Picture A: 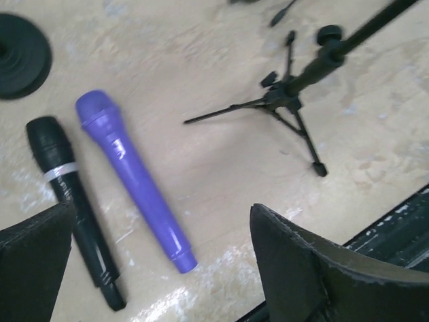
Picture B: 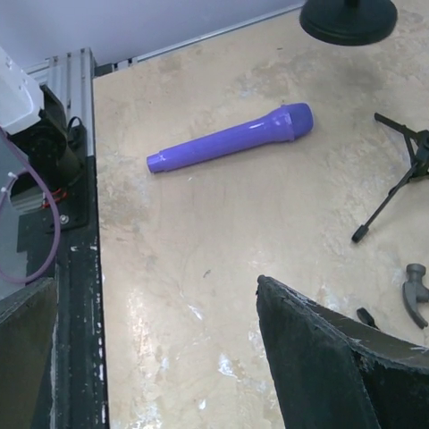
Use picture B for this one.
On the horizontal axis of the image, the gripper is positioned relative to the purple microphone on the left.
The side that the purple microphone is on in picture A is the left.
